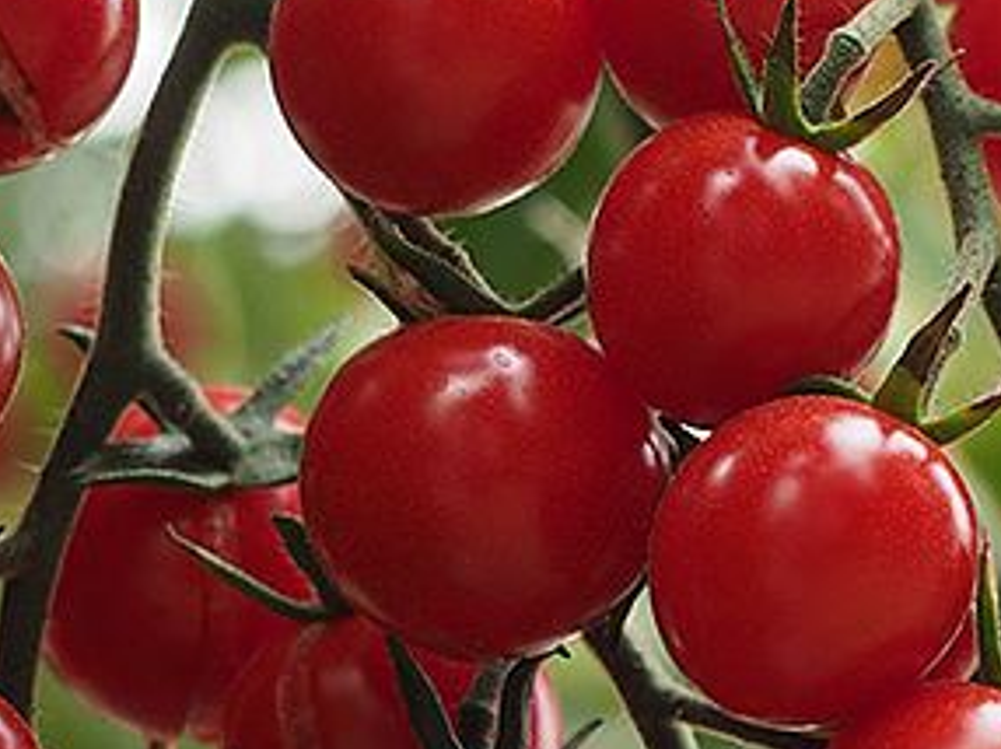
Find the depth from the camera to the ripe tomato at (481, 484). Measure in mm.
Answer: 396
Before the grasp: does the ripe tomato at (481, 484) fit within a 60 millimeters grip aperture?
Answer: Yes.
